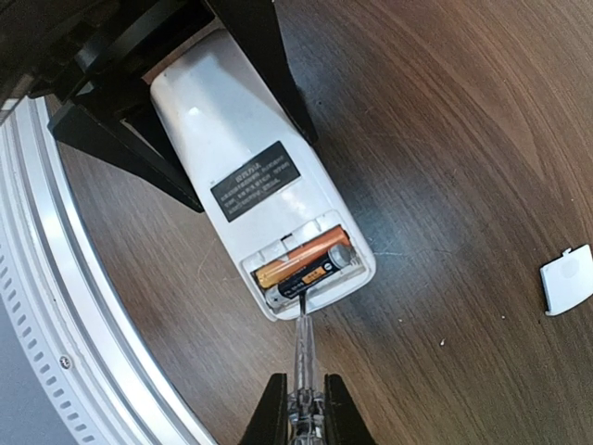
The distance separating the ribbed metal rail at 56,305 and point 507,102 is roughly 0.345m.
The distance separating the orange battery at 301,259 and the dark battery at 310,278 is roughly 0.009m.
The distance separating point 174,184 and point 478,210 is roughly 0.160m.
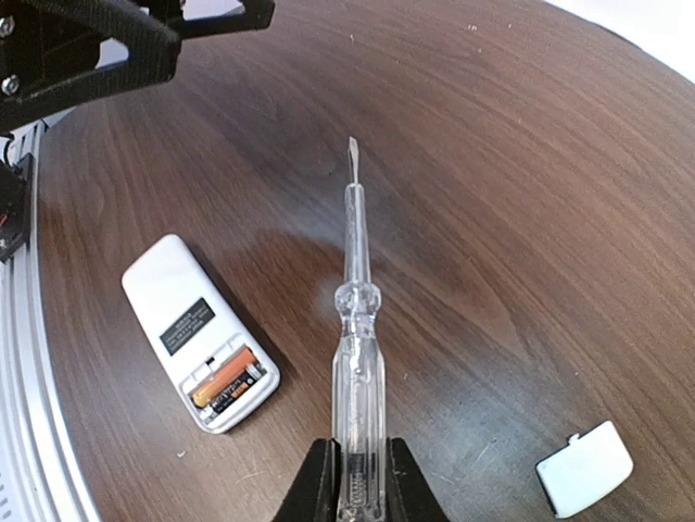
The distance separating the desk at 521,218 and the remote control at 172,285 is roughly 0.226m.
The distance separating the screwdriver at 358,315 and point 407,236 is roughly 0.127m.
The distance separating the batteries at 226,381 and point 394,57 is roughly 0.326m.
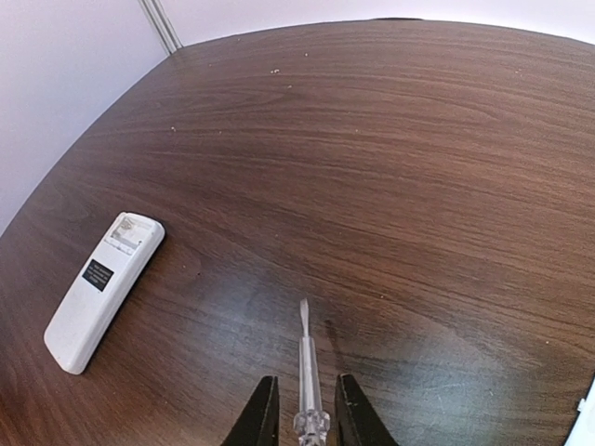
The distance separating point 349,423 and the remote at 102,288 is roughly 0.195m.
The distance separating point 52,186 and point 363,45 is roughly 0.483m.
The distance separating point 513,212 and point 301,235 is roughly 0.133m.
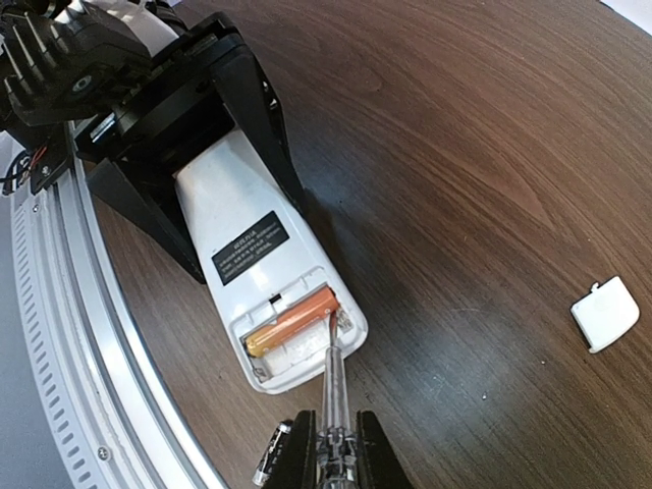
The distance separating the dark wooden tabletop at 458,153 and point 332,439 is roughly 0.217m.
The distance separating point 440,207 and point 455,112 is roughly 0.092m.
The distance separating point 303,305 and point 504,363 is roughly 0.128m.
